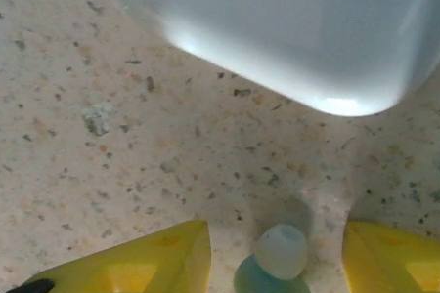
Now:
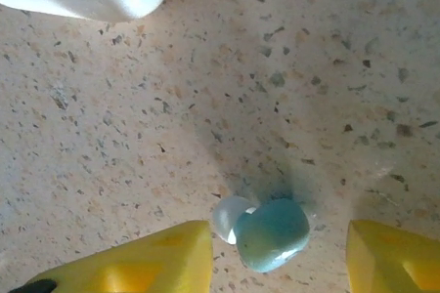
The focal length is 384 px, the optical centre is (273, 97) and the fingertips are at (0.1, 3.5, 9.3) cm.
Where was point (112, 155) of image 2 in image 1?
[152, 204]
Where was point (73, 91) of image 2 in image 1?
[128, 121]
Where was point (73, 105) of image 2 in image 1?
[117, 136]
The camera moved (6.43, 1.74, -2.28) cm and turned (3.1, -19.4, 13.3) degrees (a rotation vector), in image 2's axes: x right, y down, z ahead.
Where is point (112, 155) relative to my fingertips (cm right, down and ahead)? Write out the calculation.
In image 1: (152, 204)
Lens distortion: small
Corrected for the turn = (152, 204) rotated by (-3.1, 19.4, -13.3) degrees = (313, 232)
Shift in x = 313 - 112 = 201 px
Pixels from centre = 313 - 273 = 40 px
Depth = (focal length · move right - pixels from centre · move ahead) / shift = (384 · 6.43 - 40 · (-2.28)) / 201 = (2469.12 - (-91.2)) / 201 = 2560.32 / 201 = 12.7 cm
Right of the camera = (x - centre x) · depth / focal length = (112 - 273) · 12.7 / 384 = -5.3 cm
Down from the camera = (y - centre y) · depth / focal length = (155 - 97) · 12.7 / 384 = 1.9 cm
From the fingertips = (right, down, depth) - fingertips = (-5.3, 1.9, 12.7) - (0.1, 3.5, 9.3) = (-5.4, -1.6, 3.4) cm
Would the fingertips close on that exact spot? no
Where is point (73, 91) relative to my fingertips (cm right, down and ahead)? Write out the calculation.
In image 1: (128, 121)
Lens distortion: small
Corrected for the turn = (128, 121) rotated by (-3.1, 19.4, -13.3) degrees = (274, 156)
Shift in x = 274 - 73 = 201 px
Pixels from centre = 274 - 273 = 1 px
Depth = (focal length · move right - pixels from centre · move ahead) / shift = (384 · 6.43 - 1 · (-2.28)) / 201 = (2469.12 - (-2.28)) / 201 = 2471.4 / 201 = 12.3 cm
Right of the camera = (x - centre x) · depth / focal length = (73 - 273) · 12.3 / 384 = -6.4 cm
Down from the camera = (y - centre y) · depth / focal length = (91 - 97) · 12.3 / 384 = -0.2 cm
From the fingertips = (right, down, depth) - fingertips = (-6.4, -0.2, 12.3) - (0.1, 3.5, 9.3) = (-6.5, -3.7, 3.0) cm
Would the fingertips close on that exact spot? no
